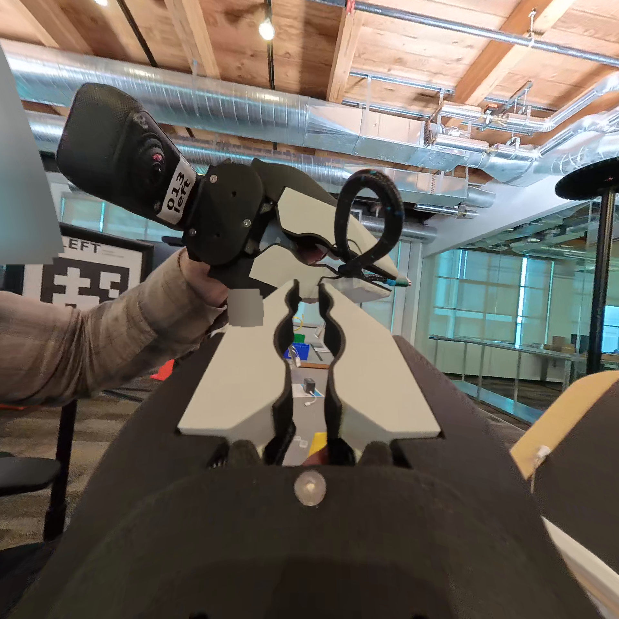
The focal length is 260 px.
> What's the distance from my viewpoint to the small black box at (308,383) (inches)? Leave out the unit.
51.8
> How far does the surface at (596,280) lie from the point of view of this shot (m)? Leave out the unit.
1.321
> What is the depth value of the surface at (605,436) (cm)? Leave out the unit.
27.5
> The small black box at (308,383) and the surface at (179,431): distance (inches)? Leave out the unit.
51.1
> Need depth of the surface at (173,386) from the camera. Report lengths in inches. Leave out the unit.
2.9
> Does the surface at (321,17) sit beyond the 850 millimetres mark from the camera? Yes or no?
Yes.
